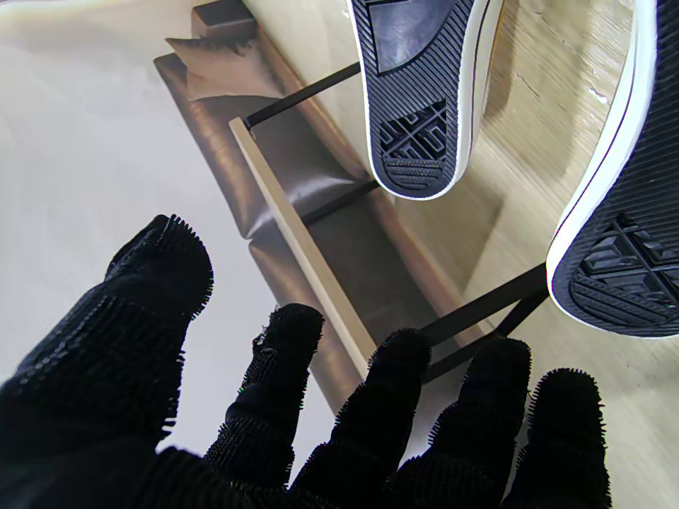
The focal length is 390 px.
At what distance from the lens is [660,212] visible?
134 millimetres

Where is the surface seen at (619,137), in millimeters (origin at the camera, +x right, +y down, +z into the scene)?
(88, -36, 128)

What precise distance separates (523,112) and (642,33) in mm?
157

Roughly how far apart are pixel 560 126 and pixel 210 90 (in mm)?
599

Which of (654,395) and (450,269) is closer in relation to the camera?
(654,395)

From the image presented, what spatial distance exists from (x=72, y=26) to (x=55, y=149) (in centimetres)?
29.0

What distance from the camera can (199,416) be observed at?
1.496ft

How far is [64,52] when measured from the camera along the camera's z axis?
701mm

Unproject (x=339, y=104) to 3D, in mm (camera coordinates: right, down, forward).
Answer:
(-2, -217, 575)

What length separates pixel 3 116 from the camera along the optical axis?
0.643m

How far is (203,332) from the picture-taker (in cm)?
50.1

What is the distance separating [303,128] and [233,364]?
1.269 ft

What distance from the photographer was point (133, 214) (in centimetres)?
57.2

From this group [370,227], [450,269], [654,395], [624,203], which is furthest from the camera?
[370,227]

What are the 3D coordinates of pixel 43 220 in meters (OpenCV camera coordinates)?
(-0.459, -0.052, 0.570)

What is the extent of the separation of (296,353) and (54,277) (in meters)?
0.575

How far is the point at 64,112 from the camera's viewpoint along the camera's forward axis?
0.649 m

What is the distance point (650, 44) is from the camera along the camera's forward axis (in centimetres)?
10.7

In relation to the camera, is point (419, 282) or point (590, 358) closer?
point (590, 358)

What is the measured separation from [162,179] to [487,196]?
485 millimetres

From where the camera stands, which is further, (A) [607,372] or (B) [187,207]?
(B) [187,207]

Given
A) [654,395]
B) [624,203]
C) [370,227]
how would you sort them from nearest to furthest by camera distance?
[624,203], [654,395], [370,227]

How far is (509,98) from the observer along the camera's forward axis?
26.1 cm
